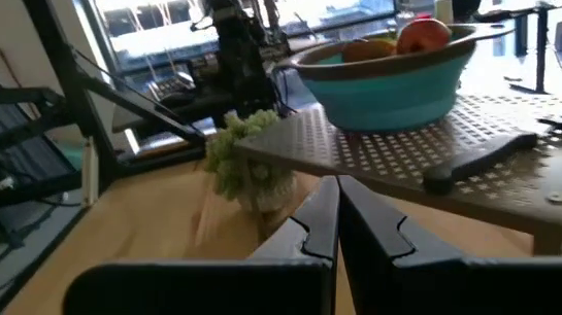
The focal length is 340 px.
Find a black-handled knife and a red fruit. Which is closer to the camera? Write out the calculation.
Black-handled knife: pixel (466, 165), depth ≈ 22.5 cm
Red fruit: pixel (425, 35), depth ≈ 27.5 cm
Compare the depths: 22.5 < 27.5
Answer: black-handled knife
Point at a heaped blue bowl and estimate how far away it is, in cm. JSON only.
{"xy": [387, 94], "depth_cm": 28.5}
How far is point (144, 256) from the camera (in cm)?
44.3
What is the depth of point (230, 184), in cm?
43.5
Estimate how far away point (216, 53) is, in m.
0.580
